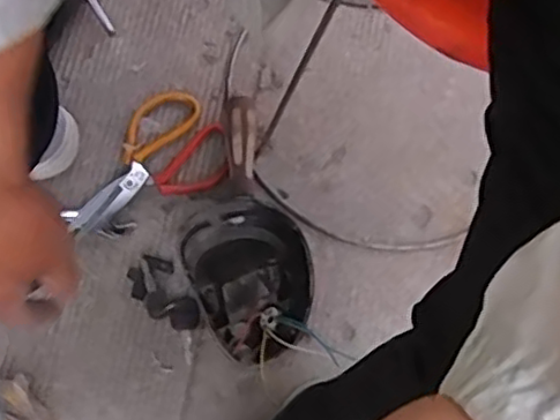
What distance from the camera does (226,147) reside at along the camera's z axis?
2.489ft

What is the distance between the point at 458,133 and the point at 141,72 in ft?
1.17

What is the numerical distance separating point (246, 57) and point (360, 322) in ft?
1.05

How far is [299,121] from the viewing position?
0.80 meters

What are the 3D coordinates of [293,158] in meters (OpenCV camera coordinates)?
(0.011, -0.055, 0.781)

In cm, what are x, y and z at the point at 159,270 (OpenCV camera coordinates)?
(-12.0, 6.0, 68.9)

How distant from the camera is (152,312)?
0.67 m

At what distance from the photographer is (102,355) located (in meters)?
0.66

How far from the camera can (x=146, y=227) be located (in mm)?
709

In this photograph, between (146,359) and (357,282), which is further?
(357,282)

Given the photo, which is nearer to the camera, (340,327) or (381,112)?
(340,327)

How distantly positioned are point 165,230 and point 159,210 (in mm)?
21

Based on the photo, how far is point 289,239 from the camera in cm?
65.9

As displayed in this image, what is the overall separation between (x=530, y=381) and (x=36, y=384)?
0.56 metres

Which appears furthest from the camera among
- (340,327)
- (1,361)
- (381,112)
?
(381,112)

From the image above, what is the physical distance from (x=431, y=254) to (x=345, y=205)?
0.10 m

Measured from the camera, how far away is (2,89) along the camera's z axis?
1.057ft

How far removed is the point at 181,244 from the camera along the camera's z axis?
64.7 cm

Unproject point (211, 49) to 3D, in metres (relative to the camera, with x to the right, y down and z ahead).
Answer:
(-0.080, -0.182, 0.808)

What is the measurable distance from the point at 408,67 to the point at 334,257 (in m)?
0.25

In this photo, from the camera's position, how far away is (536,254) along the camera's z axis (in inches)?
7.38

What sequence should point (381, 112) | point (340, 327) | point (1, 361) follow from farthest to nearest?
point (381, 112) > point (340, 327) > point (1, 361)
